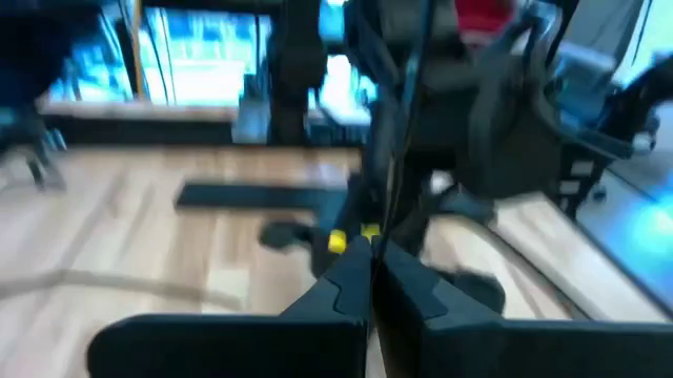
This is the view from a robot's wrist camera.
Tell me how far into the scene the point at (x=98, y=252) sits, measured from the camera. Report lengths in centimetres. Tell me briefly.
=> About 32.8 centimeters.
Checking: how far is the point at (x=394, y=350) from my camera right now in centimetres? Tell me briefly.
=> The depth is 7.5 centimeters.
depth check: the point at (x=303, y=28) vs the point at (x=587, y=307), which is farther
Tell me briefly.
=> Looks like the point at (x=303, y=28).
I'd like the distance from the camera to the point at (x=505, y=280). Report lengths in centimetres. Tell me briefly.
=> Depth: 35.1 centimeters.
